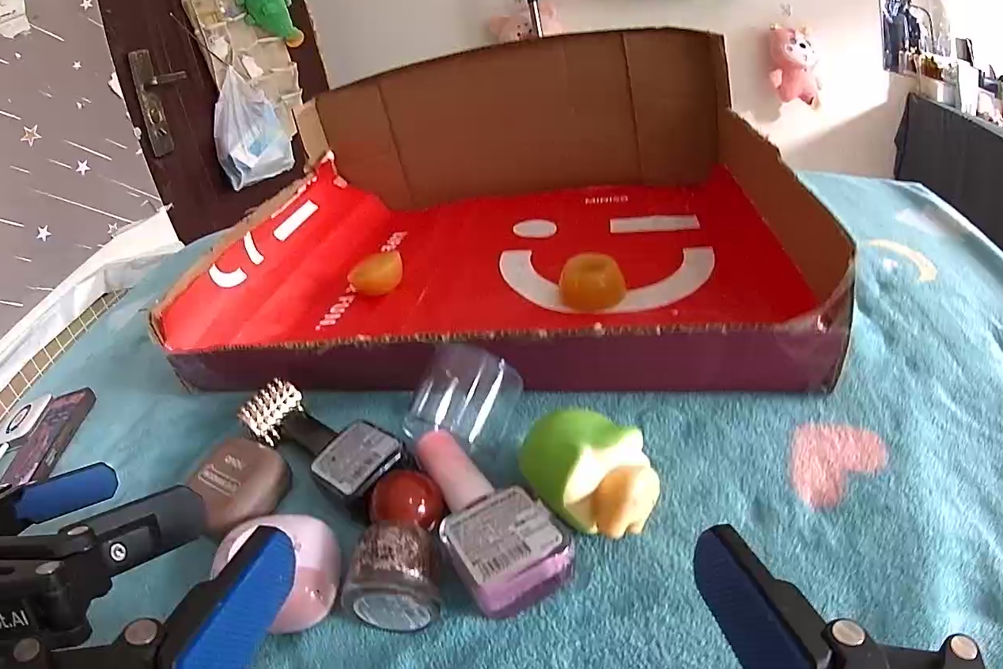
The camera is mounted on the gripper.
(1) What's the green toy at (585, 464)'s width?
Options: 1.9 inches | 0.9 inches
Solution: 1.9 inches
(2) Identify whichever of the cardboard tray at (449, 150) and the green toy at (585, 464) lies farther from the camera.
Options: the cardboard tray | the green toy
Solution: the cardboard tray
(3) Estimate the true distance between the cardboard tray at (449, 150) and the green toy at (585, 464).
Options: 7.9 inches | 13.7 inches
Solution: 13.7 inches
